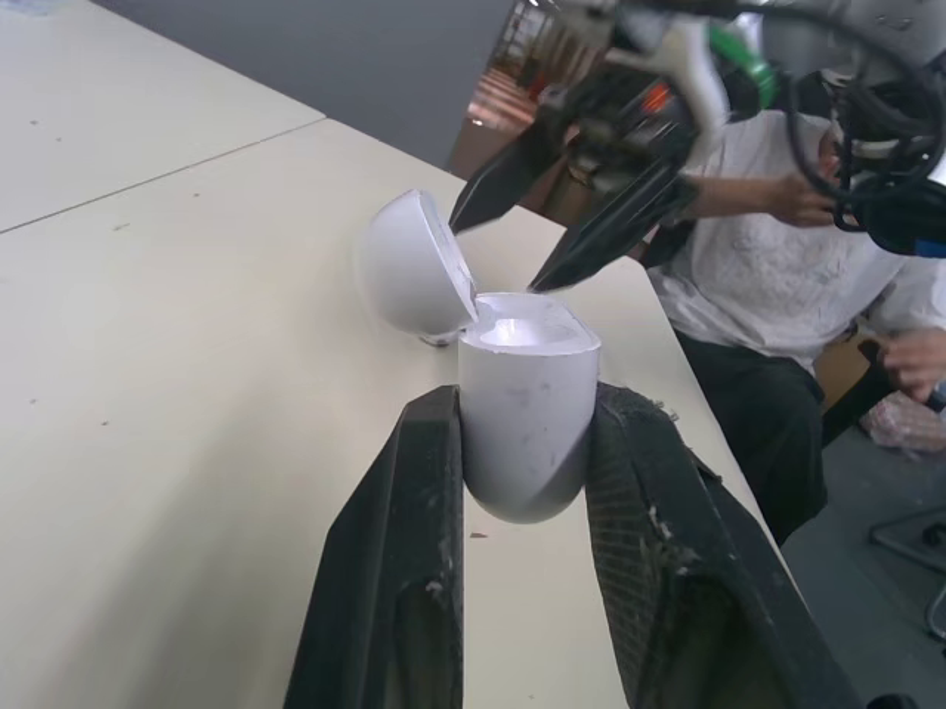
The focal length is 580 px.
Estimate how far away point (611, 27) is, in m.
0.210
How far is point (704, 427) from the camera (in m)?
0.389
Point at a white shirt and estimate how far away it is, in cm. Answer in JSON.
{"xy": [760, 284], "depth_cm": 100.0}
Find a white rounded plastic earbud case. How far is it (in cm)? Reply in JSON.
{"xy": [526, 350], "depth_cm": 8.0}
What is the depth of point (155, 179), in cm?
35.0
